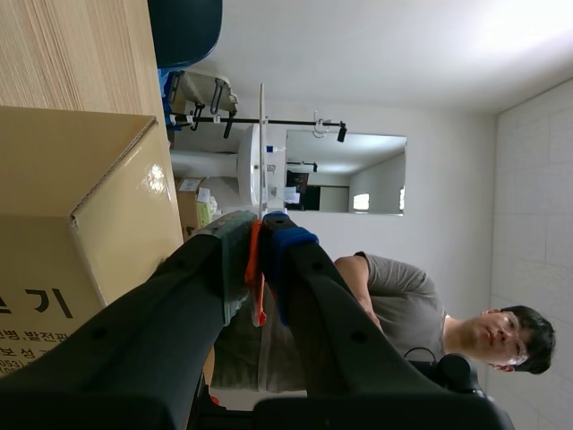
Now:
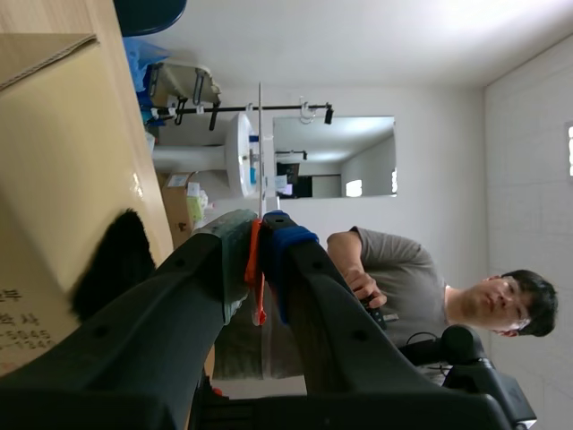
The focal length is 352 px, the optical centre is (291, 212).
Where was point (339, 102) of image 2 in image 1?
[353, 118]
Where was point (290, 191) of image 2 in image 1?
[297, 200]
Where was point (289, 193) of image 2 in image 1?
[296, 201]
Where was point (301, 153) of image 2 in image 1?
[311, 165]
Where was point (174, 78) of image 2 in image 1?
[193, 85]
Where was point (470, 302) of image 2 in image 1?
[469, 334]
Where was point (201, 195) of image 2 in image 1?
[211, 201]
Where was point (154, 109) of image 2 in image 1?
[172, 116]
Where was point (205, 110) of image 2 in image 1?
[221, 120]
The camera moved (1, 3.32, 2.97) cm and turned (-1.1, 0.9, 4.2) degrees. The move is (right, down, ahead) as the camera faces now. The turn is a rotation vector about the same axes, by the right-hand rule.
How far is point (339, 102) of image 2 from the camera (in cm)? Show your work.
In image 1: (353, 118)
Lens distortion: small
Without the rotation = (353, 118) rotated by (1.1, -0.9, -4.2) degrees = (340, 107)
Shift in y = 107 - 102 = 5 px, too small to triangulate
Depth ≈ 244.9 cm
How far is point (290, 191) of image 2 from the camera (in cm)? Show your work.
In image 1: (297, 200)
Lens distortion: small
Without the rotation = (297, 200) rotated by (1.1, -0.9, -4.2) degrees = (290, 193)
Shift in y = 193 - 191 = 2 px, too small to triangulate
Depth ≈ 261.8 cm
